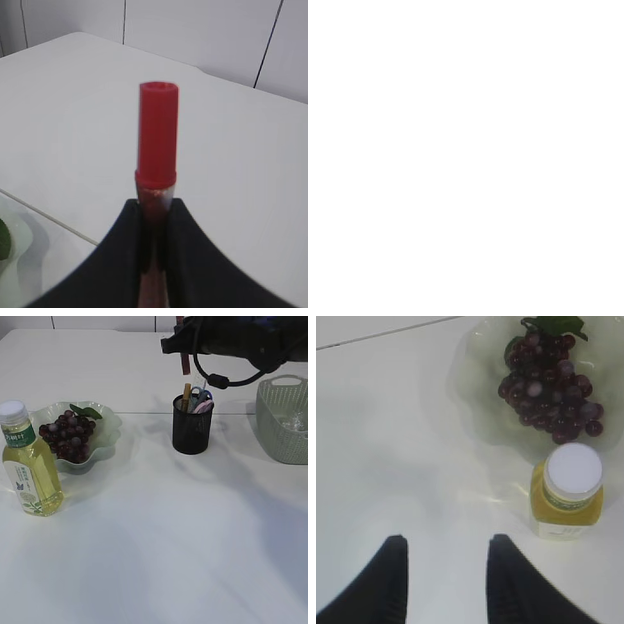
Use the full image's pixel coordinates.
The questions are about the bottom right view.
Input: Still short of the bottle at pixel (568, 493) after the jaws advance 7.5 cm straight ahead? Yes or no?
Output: yes
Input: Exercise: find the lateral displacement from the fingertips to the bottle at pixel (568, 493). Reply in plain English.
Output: It's 8.8 cm right.
